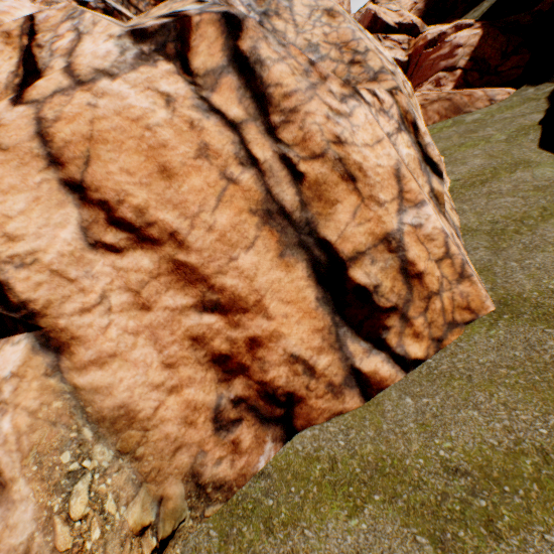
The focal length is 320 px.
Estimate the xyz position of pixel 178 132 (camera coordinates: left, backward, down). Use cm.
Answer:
(161, -533, -238)

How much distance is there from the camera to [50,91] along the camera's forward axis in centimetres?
503

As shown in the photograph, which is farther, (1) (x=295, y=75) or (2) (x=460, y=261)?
(2) (x=460, y=261)

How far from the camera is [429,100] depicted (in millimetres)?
16539

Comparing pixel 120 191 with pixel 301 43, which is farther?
pixel 301 43

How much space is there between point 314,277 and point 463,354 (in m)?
3.27

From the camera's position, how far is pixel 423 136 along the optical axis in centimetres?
776

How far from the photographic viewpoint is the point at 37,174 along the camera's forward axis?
465 centimetres

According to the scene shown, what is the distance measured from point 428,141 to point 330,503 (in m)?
7.92

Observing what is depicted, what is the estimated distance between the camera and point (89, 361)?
4.62 m

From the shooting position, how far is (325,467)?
5210mm

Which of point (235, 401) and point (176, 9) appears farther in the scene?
point (176, 9)

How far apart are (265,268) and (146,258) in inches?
74.8

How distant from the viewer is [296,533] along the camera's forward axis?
463 cm

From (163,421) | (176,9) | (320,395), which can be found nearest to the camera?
(163,421)

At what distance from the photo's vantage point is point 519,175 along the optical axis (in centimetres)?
1005

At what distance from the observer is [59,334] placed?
14.8 ft

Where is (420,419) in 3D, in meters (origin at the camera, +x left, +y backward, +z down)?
(-2.43, -5.42, 2.41)

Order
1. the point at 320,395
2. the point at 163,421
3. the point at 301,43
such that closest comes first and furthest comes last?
the point at 163,421 → the point at 320,395 → the point at 301,43

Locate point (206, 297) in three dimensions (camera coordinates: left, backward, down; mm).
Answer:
(1139, -5300, 336)

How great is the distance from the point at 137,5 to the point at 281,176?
163 ft

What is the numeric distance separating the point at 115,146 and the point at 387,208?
4.87m

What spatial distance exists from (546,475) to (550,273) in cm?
430
